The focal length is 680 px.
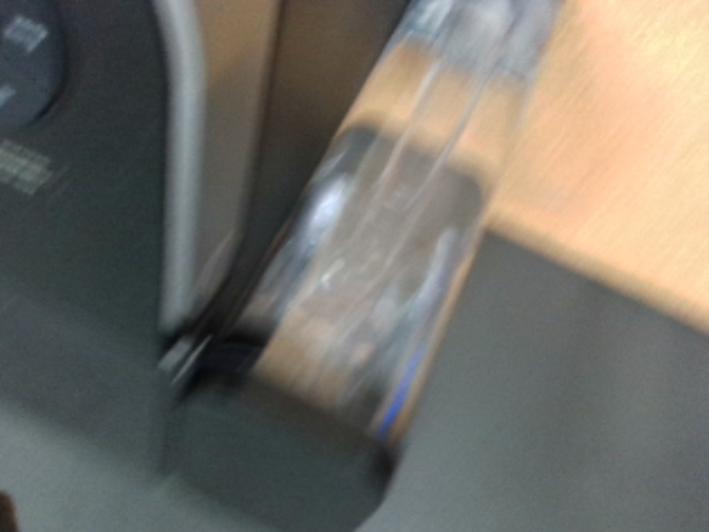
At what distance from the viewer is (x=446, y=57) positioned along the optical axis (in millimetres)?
357

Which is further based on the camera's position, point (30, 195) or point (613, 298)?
point (613, 298)

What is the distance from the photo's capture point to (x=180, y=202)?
0.483 feet

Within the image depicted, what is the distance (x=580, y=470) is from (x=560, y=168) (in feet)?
0.700

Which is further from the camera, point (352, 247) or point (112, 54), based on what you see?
point (352, 247)

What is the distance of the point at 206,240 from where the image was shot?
0.169 metres

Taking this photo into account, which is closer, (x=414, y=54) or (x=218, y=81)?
(x=218, y=81)

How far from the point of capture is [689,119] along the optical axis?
435mm

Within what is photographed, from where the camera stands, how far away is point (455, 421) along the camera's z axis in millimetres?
465

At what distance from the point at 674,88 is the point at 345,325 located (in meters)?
0.298

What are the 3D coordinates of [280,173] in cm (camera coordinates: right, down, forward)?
(-2.4, -3.0, 22.1)

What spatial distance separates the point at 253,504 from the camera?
27.8cm

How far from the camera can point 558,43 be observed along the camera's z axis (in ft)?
1.409

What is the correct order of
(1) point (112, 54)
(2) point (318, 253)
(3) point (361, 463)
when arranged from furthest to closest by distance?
(2) point (318, 253) > (3) point (361, 463) > (1) point (112, 54)

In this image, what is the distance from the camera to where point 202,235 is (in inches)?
6.45

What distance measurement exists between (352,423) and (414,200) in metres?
0.108

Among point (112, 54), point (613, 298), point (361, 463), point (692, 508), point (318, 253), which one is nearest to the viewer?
point (112, 54)

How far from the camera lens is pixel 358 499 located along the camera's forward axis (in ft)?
0.775

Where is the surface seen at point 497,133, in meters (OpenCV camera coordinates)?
(0.070, -0.065, 0.334)

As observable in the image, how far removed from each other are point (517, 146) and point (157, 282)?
377mm

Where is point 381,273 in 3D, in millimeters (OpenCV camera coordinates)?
(10, 3, 264)

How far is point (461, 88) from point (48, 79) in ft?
0.820
